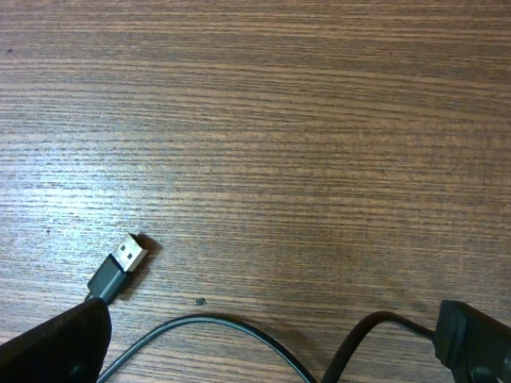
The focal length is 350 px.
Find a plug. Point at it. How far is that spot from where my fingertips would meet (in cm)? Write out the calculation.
Where the fingertips would meet: at (277, 317), depth ≈ 9.5 cm
Plug: at (110, 280), depth ≈ 14.7 cm
Ahead = object depth − fingertip depth = 14.7 − 9.5 = 5.2 cm
Right of the fingertips ≈ -7.2 cm
Down from the fingertips ≈ 0.4 cm
Total distance = √(ahead² + right² + down²) = √(5.2² + (-7.2)² + 0.4²) = 8.9 cm
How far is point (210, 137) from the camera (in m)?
0.155
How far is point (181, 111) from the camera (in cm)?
15.8
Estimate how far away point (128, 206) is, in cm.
15.7
